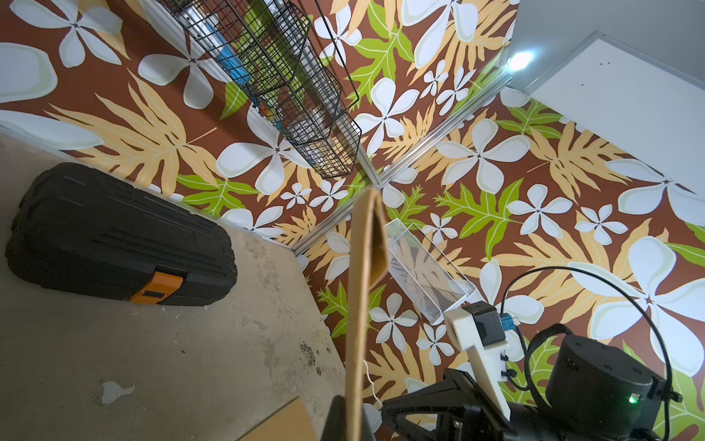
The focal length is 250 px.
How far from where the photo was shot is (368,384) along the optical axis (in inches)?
27.63

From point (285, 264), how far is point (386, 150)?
461 millimetres

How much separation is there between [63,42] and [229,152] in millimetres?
253

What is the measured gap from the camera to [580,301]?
0.578m

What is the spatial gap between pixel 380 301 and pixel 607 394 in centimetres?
57.8

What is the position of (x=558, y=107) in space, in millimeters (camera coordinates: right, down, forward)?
(632, -313, 750)

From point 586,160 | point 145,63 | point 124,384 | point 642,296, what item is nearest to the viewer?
point 124,384

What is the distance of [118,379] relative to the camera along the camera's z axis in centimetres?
26.0

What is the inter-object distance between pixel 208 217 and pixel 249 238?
111 mm

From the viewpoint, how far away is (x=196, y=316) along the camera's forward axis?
0.385 meters

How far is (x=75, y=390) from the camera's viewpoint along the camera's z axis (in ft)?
0.755

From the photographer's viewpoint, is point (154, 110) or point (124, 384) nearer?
point (124, 384)

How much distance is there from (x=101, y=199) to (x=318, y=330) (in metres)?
0.531

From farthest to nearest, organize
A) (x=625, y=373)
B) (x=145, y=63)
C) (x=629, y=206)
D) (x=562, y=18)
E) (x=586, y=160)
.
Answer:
1. (x=562, y=18)
2. (x=586, y=160)
3. (x=629, y=206)
4. (x=145, y=63)
5. (x=625, y=373)

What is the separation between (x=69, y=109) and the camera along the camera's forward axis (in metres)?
0.356

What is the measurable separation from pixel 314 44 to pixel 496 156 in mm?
618

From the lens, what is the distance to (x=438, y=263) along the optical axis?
727mm

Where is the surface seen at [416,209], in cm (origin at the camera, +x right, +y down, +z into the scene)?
(21.7, -2.7, 81.2)

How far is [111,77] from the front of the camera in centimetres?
35.6

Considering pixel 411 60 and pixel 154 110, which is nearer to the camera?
pixel 154 110

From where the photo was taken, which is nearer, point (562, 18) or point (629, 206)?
point (629, 206)

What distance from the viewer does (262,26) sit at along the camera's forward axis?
390 millimetres

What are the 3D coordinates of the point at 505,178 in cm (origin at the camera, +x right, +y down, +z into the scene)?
(45.7, -10.9, 73.2)
